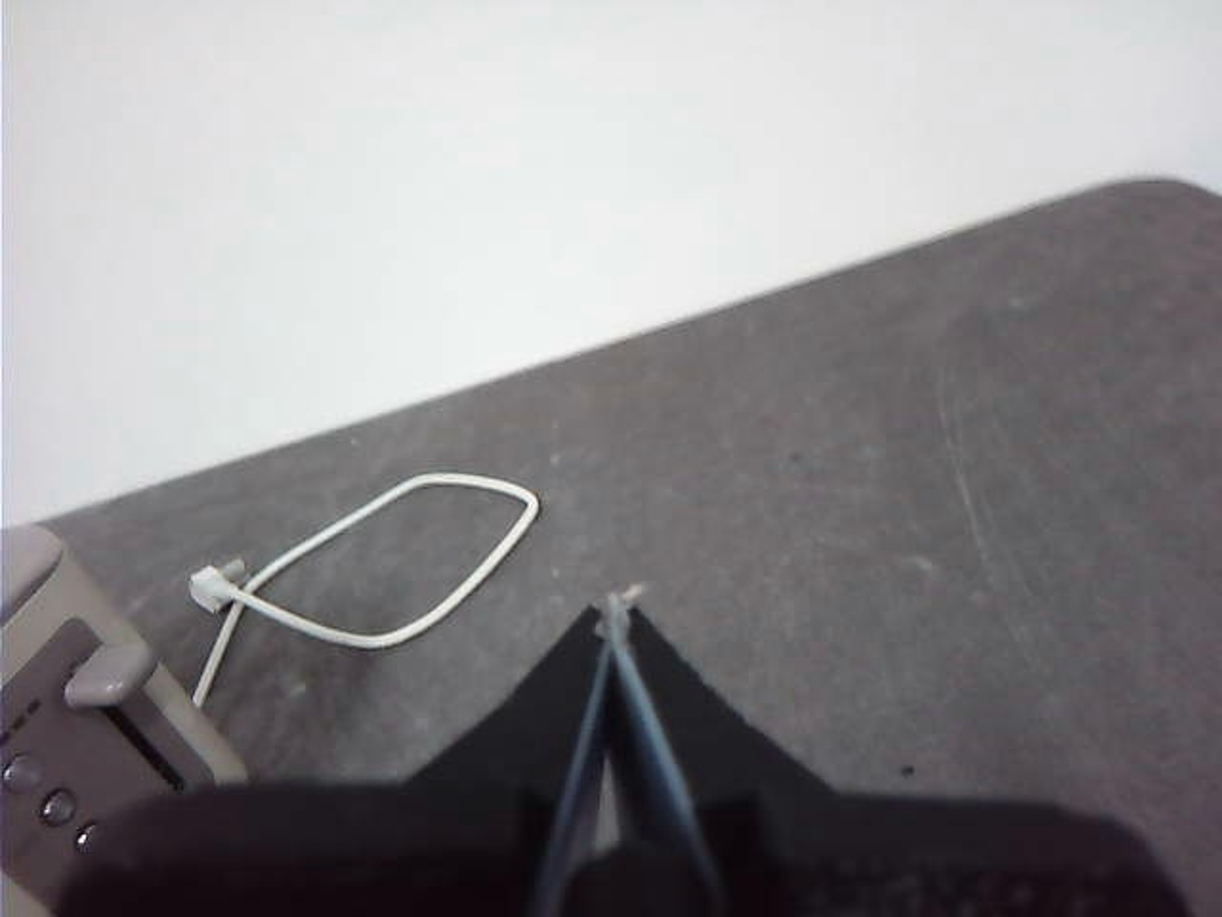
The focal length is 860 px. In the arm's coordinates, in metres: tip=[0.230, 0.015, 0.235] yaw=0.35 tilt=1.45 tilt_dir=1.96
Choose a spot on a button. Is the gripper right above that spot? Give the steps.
Button: pixel (21, 774)
Going straight down, the gripper lands: below the image
Offset right in the image ≈ -0.263 m
Offset up in the image ≈ 0.116 m
Image right, in the arm's axes = (cos(yaw), sin(yaw)) = (cos(0.35), sin(0.35)) = (0.939, 0.343)
Image up, in the arm's axes = (-sin(yaw), cos(yaw)) = (-0.343, 0.939)
Move = offset right · image right + offset up · image up = -0.263 · (0.939, 0.343) + 0.116 · (-0.343, 0.939) = (-0.287, 0.019) m
Goal = tip + move = (0.230, 0.015) + (-0.287, 0.019) = (-0.057, 0.034) m
Distance to move = √((-0.287)² + 0.019²) = 0.288 m
Lined up (within 0.02 m)? 0.288 ≥ 0.02, so no
